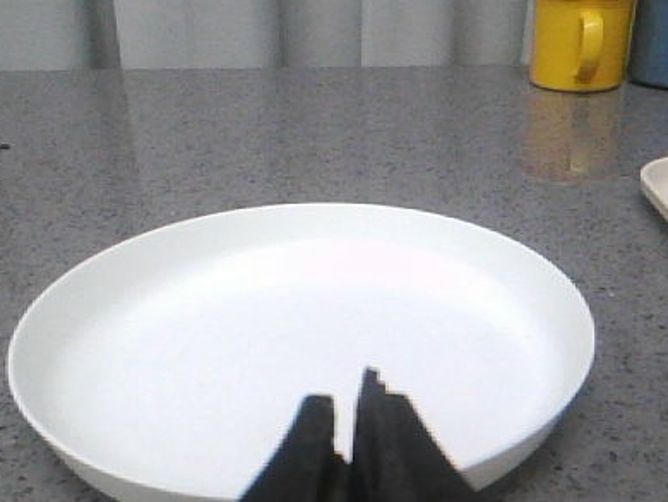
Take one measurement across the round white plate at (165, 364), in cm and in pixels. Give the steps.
True size ~ 17.4 cm
Edges: (16, 399), (589, 313)
Size in pixels = sqrt((589 - 16)**2 + (399 - 313)**2) = 579 px
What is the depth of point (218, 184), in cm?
44.9
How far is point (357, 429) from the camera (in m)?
0.12
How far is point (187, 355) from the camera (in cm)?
28.9
